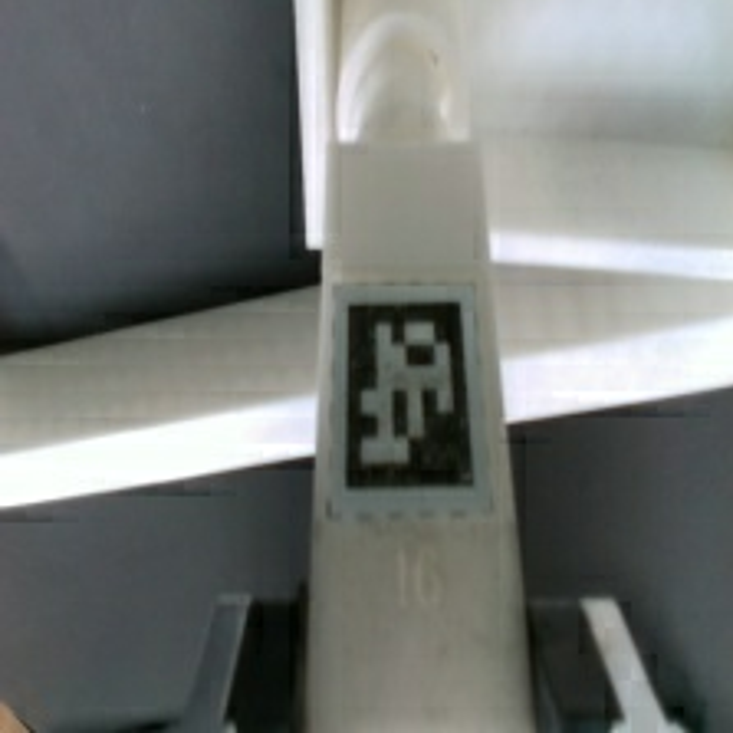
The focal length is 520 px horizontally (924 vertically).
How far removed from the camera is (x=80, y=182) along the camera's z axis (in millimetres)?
180

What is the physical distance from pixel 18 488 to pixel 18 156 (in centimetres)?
7.7

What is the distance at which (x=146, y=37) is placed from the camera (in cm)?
15.4

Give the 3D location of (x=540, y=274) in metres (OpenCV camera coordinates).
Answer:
(0.059, -0.018, 0.175)

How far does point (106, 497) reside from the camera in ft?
0.902

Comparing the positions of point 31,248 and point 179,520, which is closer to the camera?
point 31,248

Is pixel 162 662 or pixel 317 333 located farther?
pixel 162 662

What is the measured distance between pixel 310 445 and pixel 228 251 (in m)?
0.050

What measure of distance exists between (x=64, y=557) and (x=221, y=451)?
0.175 m

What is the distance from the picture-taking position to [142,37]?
0.506 feet

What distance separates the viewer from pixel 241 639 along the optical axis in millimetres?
77

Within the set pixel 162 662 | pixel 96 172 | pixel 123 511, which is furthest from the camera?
pixel 162 662

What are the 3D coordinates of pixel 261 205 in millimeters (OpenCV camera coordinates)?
(-36, -31, 180)

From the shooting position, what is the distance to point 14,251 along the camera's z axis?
19.6 centimetres

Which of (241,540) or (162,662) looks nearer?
(241,540)

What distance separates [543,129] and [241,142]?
0.313 ft

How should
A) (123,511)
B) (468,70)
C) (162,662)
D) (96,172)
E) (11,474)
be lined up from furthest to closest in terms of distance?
(162,662), (123,511), (11,474), (96,172), (468,70)

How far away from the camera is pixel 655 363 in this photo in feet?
0.542

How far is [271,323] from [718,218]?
145mm

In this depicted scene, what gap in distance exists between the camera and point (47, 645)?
1.213 feet

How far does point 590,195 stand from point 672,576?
194 mm

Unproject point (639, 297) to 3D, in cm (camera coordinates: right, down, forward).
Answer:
(8.7, -1.2, 16.5)

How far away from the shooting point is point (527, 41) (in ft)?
0.476
